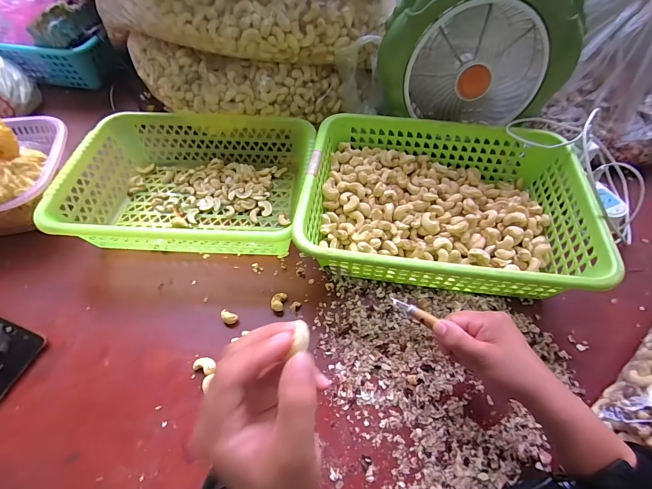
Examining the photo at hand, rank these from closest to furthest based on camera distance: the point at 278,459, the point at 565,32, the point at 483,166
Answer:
the point at 278,459 → the point at 565,32 → the point at 483,166

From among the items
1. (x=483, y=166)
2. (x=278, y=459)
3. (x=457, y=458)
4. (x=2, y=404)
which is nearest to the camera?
(x=278, y=459)

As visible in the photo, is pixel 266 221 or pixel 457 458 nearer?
pixel 457 458

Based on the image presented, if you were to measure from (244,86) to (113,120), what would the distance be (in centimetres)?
20.5

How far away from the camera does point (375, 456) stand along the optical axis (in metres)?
0.308

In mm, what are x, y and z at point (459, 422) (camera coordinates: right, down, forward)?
(139, 185, 326)

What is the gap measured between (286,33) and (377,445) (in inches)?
20.58

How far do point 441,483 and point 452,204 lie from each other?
0.334 metres

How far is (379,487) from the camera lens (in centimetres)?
29.4

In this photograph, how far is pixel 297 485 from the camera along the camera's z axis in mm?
167

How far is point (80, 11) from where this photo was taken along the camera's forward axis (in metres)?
0.632

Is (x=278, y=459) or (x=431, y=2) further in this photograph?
(x=431, y=2)

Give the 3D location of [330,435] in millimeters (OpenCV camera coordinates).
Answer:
(4, 194, 320)

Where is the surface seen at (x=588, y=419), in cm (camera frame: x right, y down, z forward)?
(21.2, 14.1, 25.1)

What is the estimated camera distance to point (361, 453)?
0.310 meters

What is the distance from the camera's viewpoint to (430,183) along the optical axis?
0.469 metres

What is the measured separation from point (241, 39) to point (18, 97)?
18.99 inches

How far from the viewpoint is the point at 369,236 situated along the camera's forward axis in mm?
426

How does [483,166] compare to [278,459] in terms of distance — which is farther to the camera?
[483,166]

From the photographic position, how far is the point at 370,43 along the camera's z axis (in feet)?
1.649

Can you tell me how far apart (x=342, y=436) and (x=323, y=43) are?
510mm

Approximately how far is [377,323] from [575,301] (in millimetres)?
265

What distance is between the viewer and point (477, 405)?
33.6 cm
